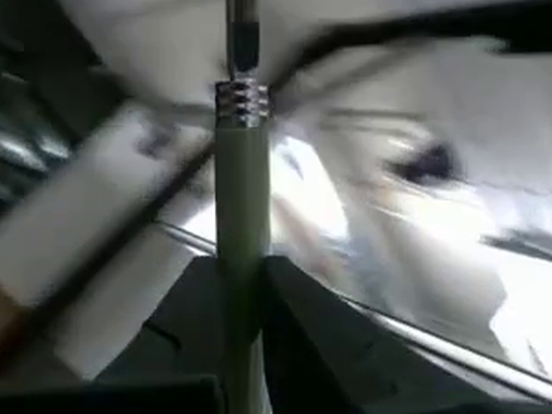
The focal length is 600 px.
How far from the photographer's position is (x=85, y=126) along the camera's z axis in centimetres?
396.2

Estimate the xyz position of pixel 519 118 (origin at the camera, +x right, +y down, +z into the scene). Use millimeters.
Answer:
(848, -313, 2195)

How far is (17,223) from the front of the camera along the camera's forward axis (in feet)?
12.170

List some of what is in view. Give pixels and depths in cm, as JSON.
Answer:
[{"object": "pale green handle", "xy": [243, 260], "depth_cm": 10.1}, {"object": "metal ferrule", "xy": [240, 102], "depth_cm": 9.9}]

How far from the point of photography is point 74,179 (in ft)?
12.843

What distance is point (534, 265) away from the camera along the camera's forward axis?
8.416ft

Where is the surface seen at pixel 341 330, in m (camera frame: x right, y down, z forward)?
(0.008, 0.015, 0.077)

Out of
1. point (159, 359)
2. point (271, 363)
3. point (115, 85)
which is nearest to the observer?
point (159, 359)

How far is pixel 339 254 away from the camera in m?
3.681

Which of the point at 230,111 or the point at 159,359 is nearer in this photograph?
the point at 159,359

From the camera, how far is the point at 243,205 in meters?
0.100

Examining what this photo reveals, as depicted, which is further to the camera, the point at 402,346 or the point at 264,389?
the point at 264,389

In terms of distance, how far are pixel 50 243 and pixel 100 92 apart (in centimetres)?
109.0

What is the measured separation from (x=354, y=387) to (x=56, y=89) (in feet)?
13.544

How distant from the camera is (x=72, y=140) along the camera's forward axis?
154.08 inches

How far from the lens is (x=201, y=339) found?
2.86 inches

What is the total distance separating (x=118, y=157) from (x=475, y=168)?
8.123ft

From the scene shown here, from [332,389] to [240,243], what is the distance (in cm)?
3.8
